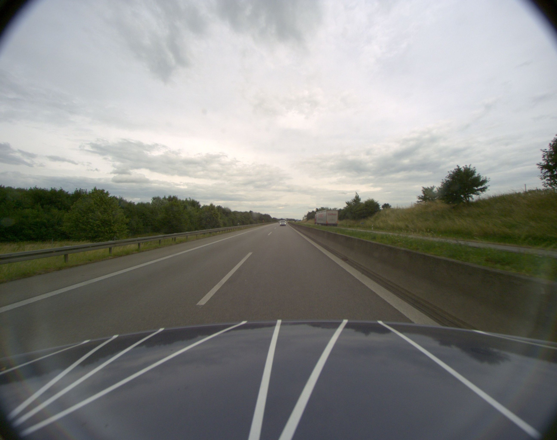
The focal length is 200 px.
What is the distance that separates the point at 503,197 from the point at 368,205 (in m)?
30.6

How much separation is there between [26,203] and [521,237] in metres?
74.4

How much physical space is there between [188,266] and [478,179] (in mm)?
33302

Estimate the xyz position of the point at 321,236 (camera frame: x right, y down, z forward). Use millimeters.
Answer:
(2802, 933, 12992)

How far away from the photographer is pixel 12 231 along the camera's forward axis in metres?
31.0

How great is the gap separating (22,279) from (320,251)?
1097 cm

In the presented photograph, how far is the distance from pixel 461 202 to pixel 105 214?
4384 cm

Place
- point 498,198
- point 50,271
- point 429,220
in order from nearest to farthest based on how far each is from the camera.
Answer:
point 50,271, point 498,198, point 429,220

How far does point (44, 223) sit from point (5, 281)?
42.7 metres

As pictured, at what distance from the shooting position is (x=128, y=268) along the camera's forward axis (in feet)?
24.7

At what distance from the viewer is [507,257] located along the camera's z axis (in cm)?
920

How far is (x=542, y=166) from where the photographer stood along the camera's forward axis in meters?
17.3

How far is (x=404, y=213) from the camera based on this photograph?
125ft

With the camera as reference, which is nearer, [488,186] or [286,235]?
[286,235]

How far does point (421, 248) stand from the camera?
5.09 metres

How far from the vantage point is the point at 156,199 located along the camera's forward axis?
5943 centimetres

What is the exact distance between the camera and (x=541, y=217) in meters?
16.5

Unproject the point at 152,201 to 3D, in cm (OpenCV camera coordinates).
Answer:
(-3817, -628, 5866)

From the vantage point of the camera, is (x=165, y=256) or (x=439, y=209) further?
(x=439, y=209)

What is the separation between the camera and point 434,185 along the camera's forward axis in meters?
40.1

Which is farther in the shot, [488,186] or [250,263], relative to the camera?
[488,186]

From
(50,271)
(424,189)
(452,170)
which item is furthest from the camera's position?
(424,189)

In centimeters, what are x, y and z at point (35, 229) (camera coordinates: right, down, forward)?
(-4154, 118, 3325)
